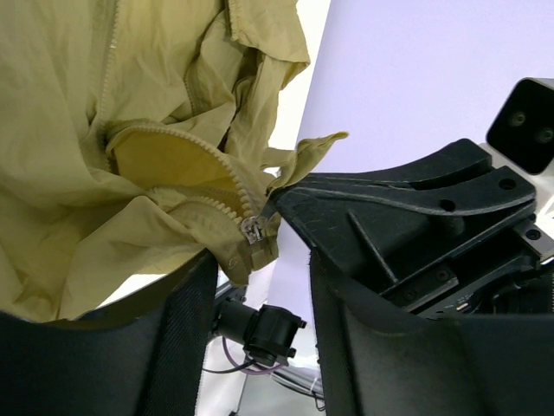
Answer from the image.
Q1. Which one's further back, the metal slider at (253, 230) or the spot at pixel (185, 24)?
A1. the spot at pixel (185, 24)

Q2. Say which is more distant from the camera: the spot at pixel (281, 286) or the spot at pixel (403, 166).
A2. the spot at pixel (281, 286)

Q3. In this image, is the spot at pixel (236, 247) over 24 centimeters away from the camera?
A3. no

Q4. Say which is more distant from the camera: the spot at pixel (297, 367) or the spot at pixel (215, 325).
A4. the spot at pixel (297, 367)

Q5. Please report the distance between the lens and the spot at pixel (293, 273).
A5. 84.2 centimeters

